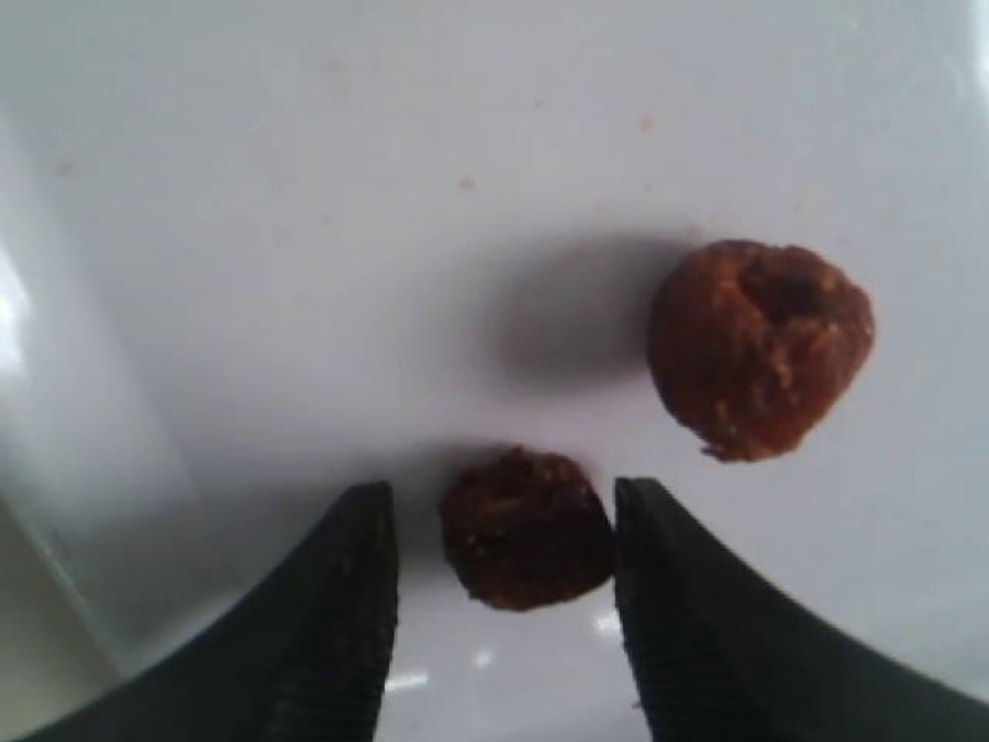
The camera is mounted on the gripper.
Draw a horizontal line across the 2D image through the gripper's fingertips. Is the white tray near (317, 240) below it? No.
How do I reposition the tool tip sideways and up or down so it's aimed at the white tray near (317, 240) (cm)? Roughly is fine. Left 2 cm and up 5 cm.
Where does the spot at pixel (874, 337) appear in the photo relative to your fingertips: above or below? Above.
